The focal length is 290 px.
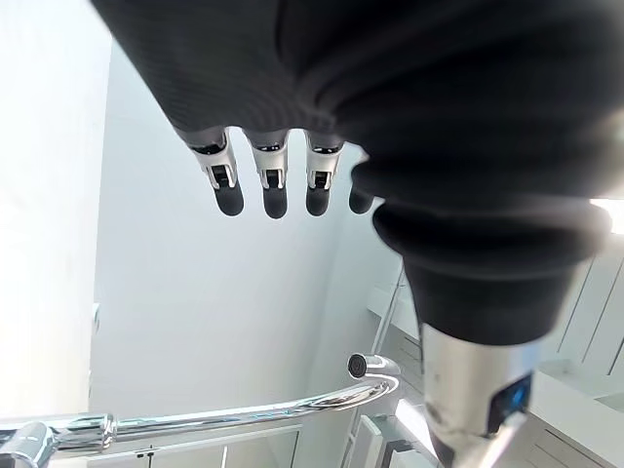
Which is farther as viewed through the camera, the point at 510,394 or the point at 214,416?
the point at 214,416

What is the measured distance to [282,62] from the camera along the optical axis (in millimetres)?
60

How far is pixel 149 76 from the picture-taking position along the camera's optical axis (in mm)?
74

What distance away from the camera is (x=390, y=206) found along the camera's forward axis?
2.78 inches

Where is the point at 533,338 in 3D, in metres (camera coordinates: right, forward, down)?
(0.052, 0.073, 0.024)

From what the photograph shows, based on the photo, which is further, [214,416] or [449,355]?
[214,416]

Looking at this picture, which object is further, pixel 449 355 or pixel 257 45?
pixel 449 355

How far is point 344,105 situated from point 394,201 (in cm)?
2.2

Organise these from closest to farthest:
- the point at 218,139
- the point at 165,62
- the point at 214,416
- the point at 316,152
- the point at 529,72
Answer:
1. the point at 529,72
2. the point at 165,62
3. the point at 218,139
4. the point at 316,152
5. the point at 214,416

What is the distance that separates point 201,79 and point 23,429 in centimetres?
33.3

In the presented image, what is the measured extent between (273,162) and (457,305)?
0.113 m

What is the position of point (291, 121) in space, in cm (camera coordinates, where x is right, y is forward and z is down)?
(-0.8, 8.1, -3.3)

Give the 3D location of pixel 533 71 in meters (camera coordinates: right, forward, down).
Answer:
(0.033, 0.045, -0.026)

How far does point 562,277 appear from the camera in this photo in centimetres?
6.4

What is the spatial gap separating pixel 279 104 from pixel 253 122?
0.46 inches

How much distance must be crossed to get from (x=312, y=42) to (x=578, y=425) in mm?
1758

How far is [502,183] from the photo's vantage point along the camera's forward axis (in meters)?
0.051

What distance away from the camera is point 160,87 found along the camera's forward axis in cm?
7.6

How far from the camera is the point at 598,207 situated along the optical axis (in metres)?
0.063

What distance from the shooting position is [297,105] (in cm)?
7.1

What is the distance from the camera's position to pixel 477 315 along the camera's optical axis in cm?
6.8

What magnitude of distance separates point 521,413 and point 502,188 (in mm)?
76

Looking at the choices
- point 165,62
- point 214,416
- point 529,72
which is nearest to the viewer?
point 529,72
